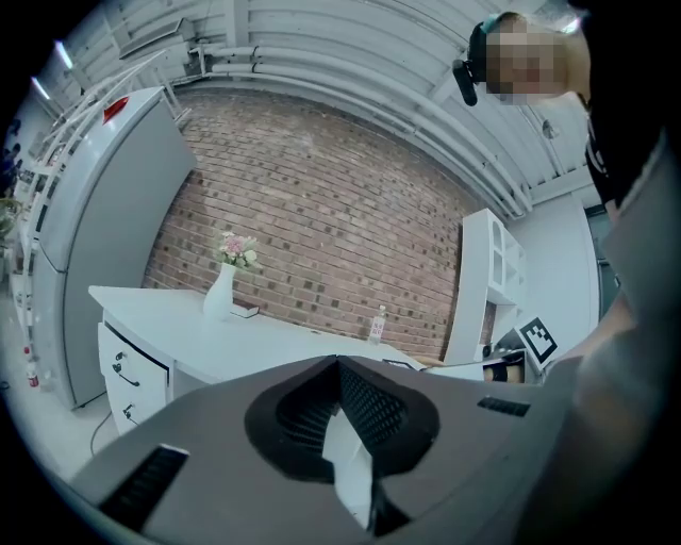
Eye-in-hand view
Nearer to camera: the spot at <402, 258>, or the spot at <305, 233>? Tell me briefly. That's the spot at <305, 233>.
between the spot at <474, 231> and the spot at <485, 318> which is further from camera
Tell me briefly. The spot at <485, 318> is further.
For my depth test, please say which of the spot at <247, 259> and the spot at <245, 284> is the farther object. Tell me briefly. The spot at <245, 284>, by depth.
Camera distance of the spot at <459, 278>? Tell me briefly. Maybe 48.0 inches.
